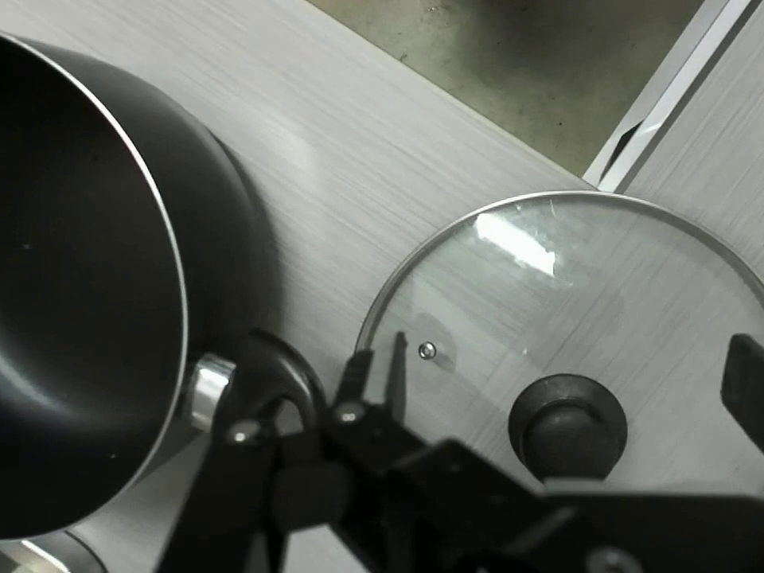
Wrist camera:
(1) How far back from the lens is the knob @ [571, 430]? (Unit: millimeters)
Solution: 274 mm
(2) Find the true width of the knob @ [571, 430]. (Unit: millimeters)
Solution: 58 mm
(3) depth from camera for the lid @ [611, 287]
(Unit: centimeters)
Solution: 31.3 cm
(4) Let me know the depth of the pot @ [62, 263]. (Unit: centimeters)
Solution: 36.4 cm
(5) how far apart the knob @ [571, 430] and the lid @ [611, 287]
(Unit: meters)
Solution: 0.083 m
